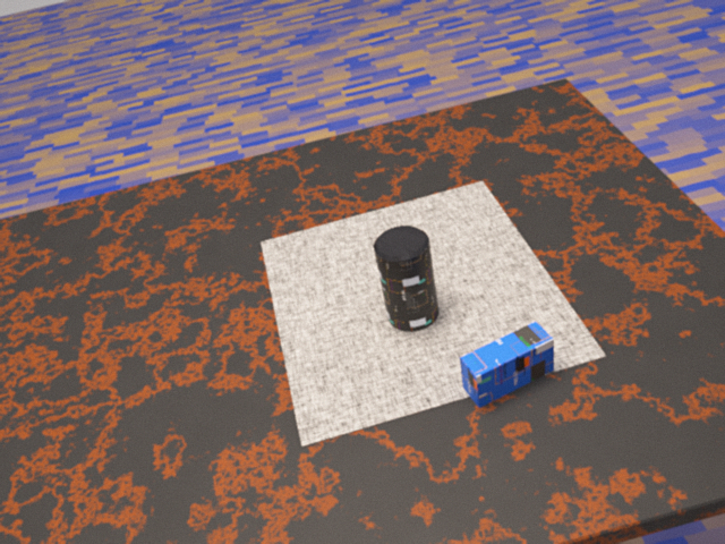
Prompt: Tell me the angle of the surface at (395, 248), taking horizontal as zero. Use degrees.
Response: 0

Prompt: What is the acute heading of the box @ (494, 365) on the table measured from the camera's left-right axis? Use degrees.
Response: 25

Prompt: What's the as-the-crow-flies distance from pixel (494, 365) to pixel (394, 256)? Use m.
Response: 0.17

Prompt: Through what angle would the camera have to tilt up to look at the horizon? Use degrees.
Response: 39

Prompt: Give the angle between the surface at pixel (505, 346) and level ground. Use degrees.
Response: 0

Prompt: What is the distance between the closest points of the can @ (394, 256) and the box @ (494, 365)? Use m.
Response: 0.10

